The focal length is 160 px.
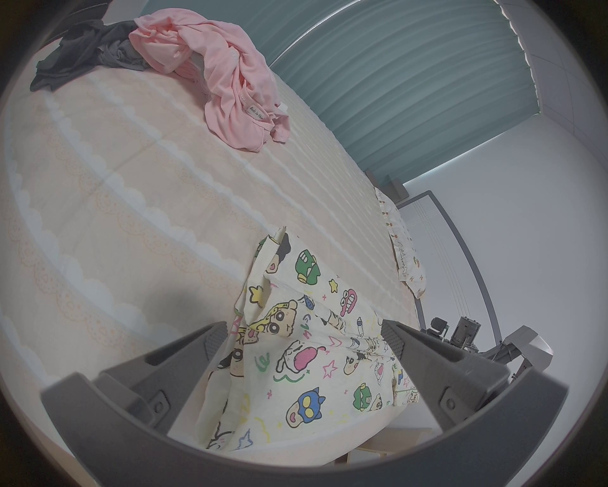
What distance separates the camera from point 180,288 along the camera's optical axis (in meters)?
0.108

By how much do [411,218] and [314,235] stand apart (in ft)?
4.432

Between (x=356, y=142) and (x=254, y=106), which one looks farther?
(x=356, y=142)

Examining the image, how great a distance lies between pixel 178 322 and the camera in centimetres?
9.7

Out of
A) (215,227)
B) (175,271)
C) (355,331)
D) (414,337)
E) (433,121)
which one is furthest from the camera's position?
(433,121)

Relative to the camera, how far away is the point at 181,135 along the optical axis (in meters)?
0.153

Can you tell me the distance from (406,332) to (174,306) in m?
0.153

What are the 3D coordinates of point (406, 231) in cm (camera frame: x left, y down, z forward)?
(-69.1, -8.1, 99.8)

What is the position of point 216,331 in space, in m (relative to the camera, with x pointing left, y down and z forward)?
(0.051, 0.051, 0.081)

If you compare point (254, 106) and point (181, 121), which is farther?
point (254, 106)

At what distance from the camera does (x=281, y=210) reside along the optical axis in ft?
0.798

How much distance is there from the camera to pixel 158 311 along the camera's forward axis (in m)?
0.089

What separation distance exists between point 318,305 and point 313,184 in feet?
0.935

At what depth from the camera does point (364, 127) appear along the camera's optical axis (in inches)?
46.96

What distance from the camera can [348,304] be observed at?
0.886ft

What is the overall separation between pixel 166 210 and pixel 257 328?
13.0cm

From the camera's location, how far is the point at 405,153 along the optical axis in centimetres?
131.3

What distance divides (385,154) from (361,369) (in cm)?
171.5

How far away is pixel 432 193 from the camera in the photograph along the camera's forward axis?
1.222m

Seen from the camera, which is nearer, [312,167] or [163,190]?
[163,190]

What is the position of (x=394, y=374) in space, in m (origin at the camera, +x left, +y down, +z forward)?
(-0.204, 0.293, 0.277)

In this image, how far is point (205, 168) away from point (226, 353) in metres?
0.194

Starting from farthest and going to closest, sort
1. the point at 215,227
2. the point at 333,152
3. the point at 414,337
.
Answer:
1. the point at 333,152
2. the point at 215,227
3. the point at 414,337
